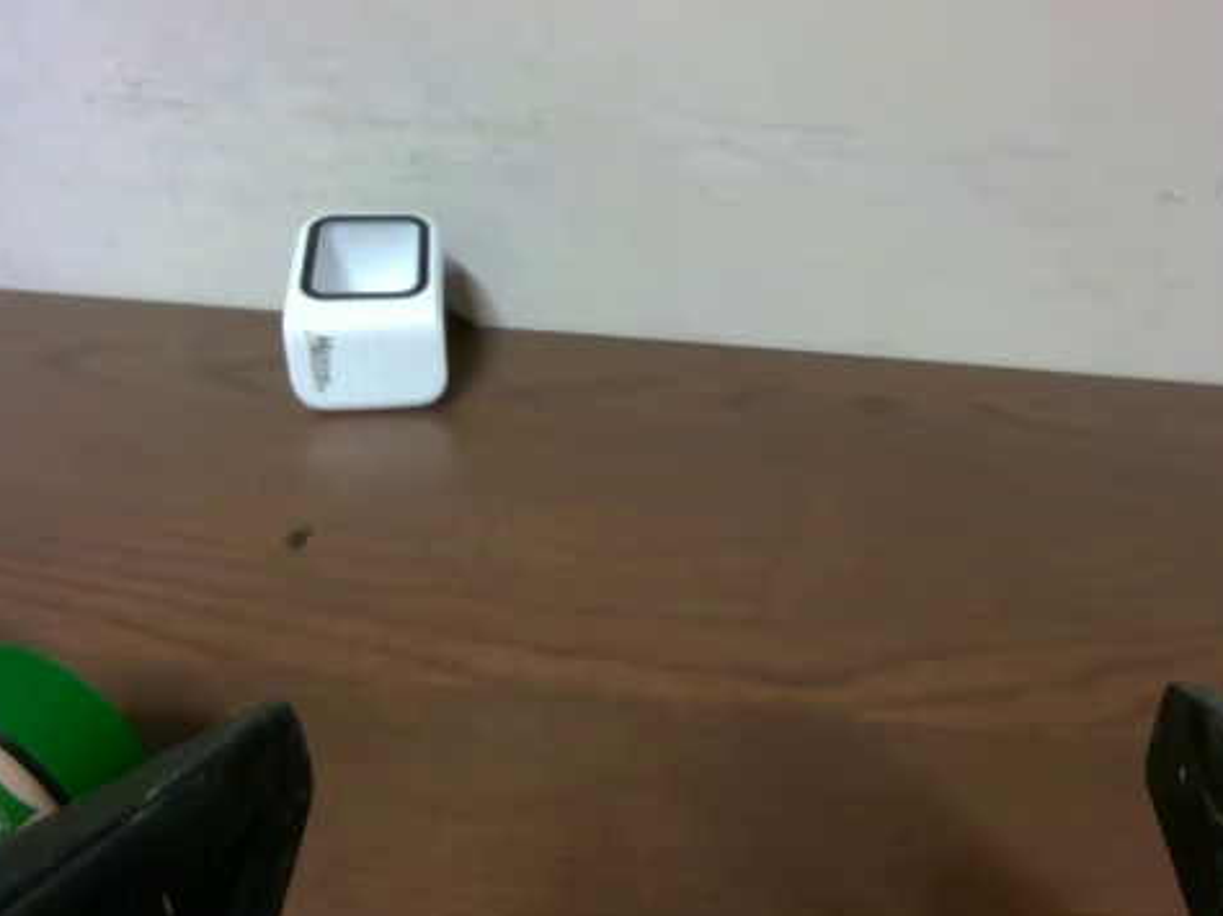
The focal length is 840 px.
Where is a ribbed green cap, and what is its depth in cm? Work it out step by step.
Location: (6, 685)
Endpoints: (16, 742), (64, 668)
Span in the image = √((64 − 16)² + (742 − 668)²) = 88 px
Actual span ≈ 2.2 cm
Distance = focal length × actual span ÷ span in the image = 840 × 2.2 ÷ 88 = 21.0 cm
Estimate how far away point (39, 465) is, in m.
0.425
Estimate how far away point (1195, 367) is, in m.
0.594
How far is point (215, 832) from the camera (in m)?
0.080
